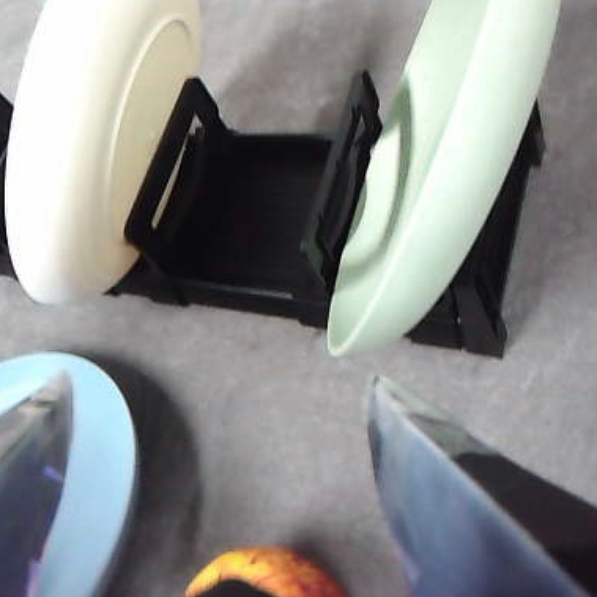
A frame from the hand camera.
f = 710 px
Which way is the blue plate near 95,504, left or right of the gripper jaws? Left
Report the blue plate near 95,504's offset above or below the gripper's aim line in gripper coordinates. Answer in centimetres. 19.0 centimetres down
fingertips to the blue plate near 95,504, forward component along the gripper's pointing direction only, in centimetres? 19.4 centimetres
